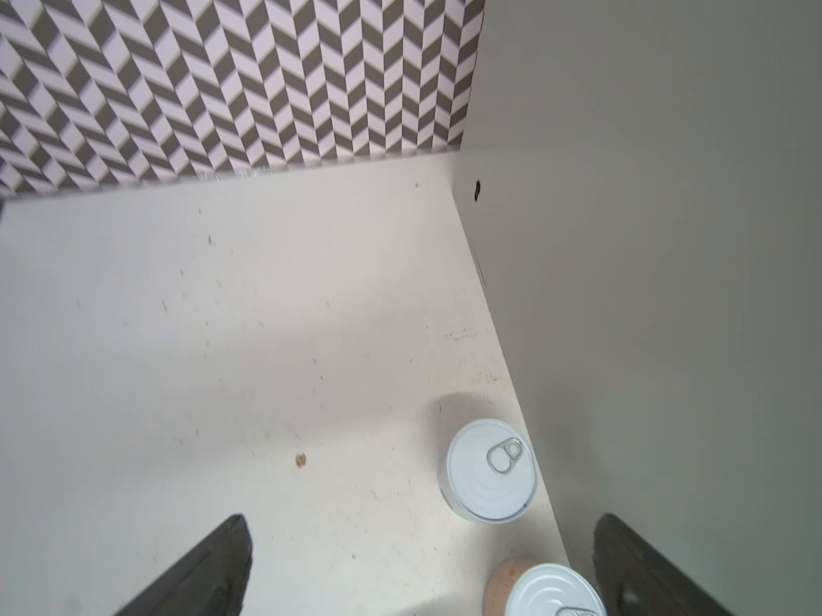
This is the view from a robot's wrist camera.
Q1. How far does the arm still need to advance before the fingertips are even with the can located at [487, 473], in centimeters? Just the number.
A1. 14.0

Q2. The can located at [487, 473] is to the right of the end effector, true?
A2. Yes

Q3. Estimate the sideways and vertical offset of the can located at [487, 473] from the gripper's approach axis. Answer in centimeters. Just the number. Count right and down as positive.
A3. 6.3, 13.0

